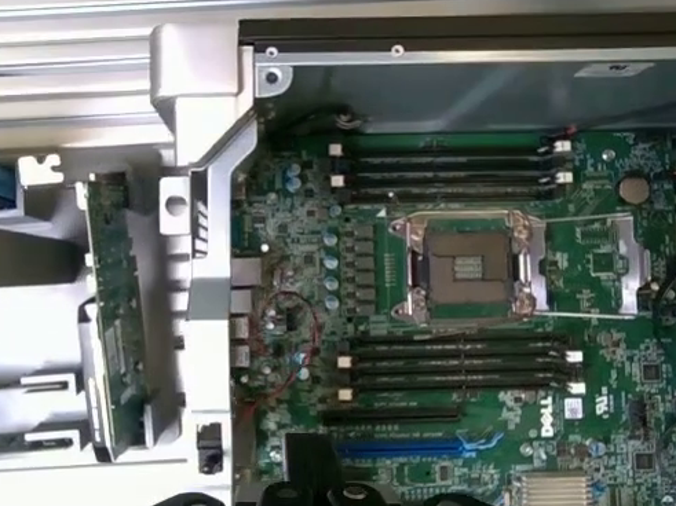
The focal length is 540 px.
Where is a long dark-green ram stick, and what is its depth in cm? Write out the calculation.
Position in the image: (119, 326)
Opposite edges: (105, 176), (132, 445)
Span in the image = √((132 − 105)² + (445 − 176)²) = 270 px
True span ≈ 15.9 cm
Distance = focal length × true span / span in the image = 540 × 15.9 / 270 = 31.8 cm
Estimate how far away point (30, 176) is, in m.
0.25
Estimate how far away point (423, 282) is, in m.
0.36
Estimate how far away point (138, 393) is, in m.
0.34
